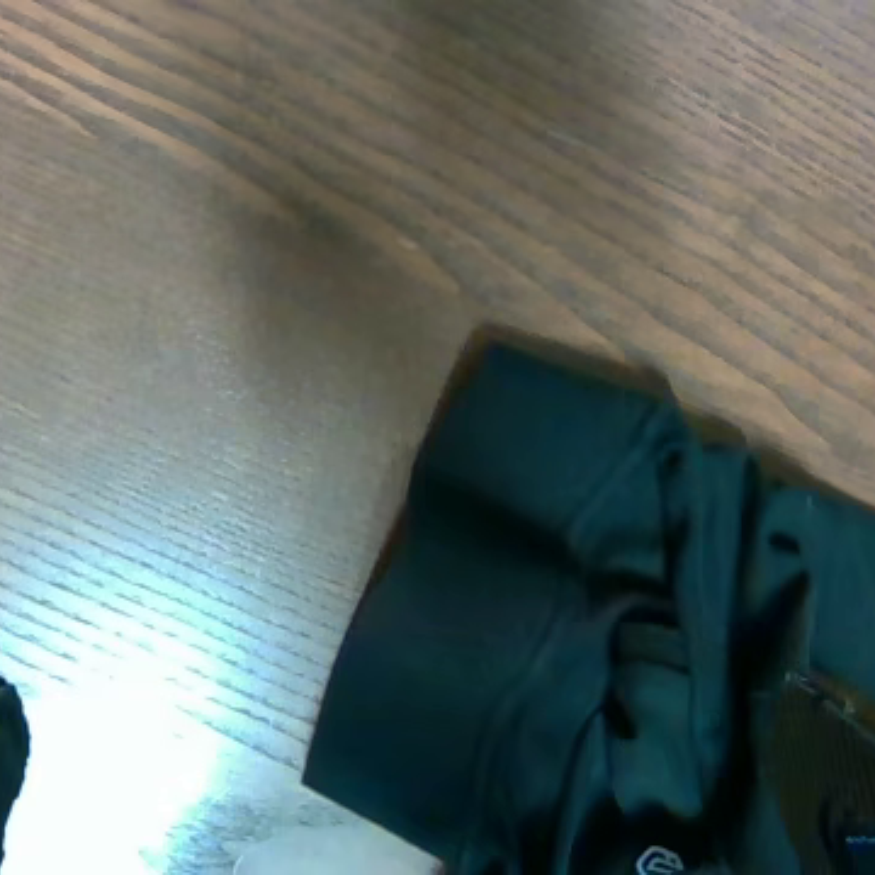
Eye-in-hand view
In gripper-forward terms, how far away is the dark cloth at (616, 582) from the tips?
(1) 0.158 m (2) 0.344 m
(1)
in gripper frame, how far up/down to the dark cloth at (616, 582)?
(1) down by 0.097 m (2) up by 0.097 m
(1)
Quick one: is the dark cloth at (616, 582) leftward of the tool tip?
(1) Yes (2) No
(2)
